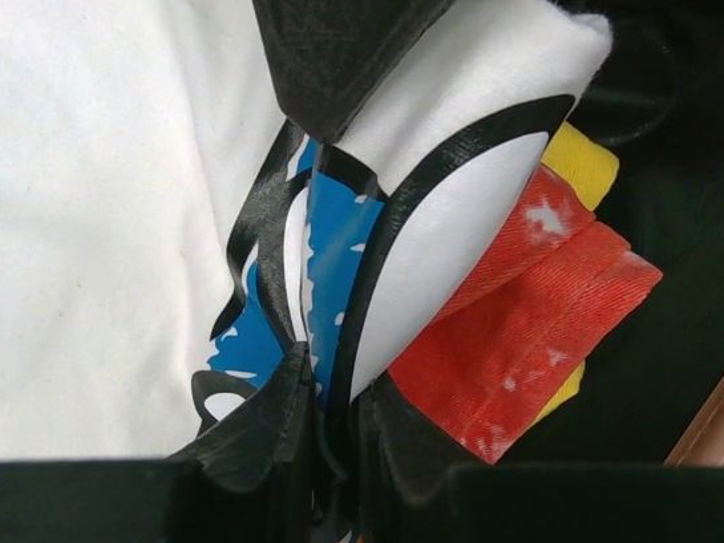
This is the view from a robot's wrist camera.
The spot at pixel (106, 243) or the spot at pixel (469, 68): which one is farther away from the camera?
A: the spot at pixel (469, 68)
B: the spot at pixel (106, 243)
B
The spot at pixel (389, 177) or the spot at pixel (61, 286): which one is farther away from the camera?
A: the spot at pixel (389, 177)
B: the spot at pixel (61, 286)
B
Give me the depth of the spot at pixel (388, 260).
A: 0.108 meters
B: 0.205 meters
C: 0.389 meters
A
